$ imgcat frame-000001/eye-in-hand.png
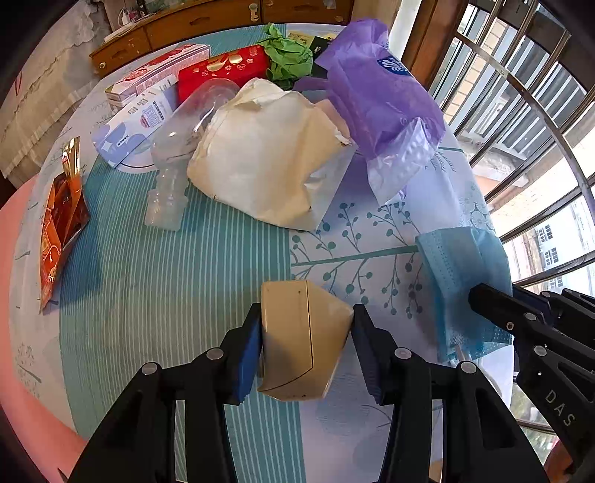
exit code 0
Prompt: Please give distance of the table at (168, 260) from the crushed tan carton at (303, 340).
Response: They're about 4.2 in apart.

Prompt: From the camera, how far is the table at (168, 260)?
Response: About 5.5 in.

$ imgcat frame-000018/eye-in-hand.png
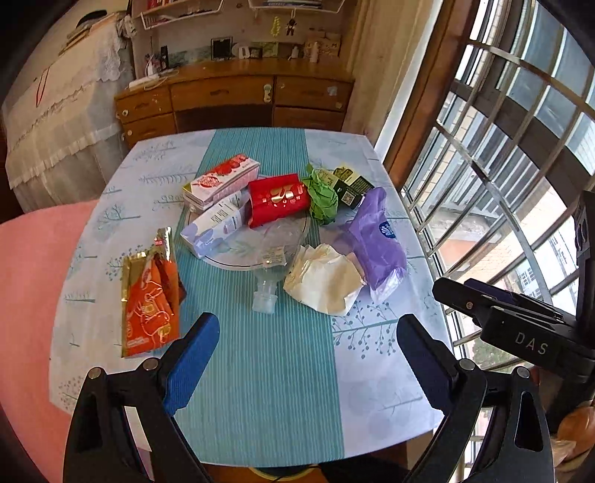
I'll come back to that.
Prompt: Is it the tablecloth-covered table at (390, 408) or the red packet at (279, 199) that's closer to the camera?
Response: The tablecloth-covered table, I think.

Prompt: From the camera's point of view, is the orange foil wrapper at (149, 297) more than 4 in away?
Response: yes

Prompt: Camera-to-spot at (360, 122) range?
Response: 30.6 in from the camera.

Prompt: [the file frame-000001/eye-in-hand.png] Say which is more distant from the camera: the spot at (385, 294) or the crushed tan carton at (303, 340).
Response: The spot at (385, 294), by depth.

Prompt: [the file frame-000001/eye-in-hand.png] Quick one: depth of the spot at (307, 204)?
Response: It's roughly 4.8 in from the lens.

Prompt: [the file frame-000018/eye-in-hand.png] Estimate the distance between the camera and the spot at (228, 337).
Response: Roughly 10.2 in from the viewpoint.

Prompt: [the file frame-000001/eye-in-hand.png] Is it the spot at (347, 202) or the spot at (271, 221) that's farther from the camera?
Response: The spot at (347, 202) is farther.

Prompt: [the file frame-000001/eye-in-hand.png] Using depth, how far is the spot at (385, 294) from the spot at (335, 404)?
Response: 3.1 in

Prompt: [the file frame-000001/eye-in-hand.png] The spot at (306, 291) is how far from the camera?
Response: It's about 4.4 in away.

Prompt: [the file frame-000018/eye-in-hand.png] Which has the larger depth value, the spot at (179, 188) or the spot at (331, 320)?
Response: Probably the spot at (179, 188).

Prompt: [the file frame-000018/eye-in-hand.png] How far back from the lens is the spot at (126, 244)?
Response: The depth is 12.0 in.

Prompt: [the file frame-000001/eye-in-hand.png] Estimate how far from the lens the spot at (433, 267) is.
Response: The camera is 4.8 in from the spot at (433, 267).

